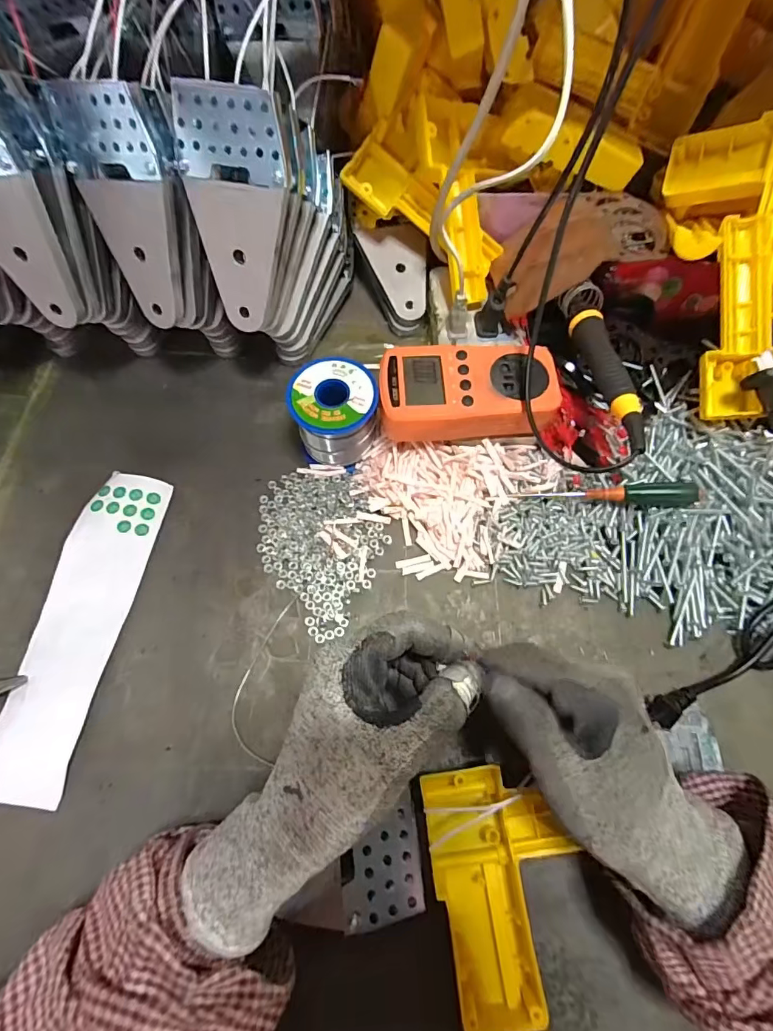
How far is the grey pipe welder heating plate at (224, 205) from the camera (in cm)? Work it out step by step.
Endpoints: (209, 80), (262, 331)
Real size ≈ 17.1 cm
Size in the image = √((262 − 209)² + (331 − 80)²) = 257 px
Focal length ≈ 460 px
Distance from the camera = focal length × real size / size in the image = 460 × 17.1 / 257 = 30.6 cm
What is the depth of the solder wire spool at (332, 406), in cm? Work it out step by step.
Endpoints: (333, 357), (334, 467)
Real size ≈ 8.6 cm
Size in the image = √((334 − 333)² + (467 − 357)²) = 110 px
Distance from the camera = focal length × real size / size in the image = 460 × 8.6 / 110 = 36.0 cm
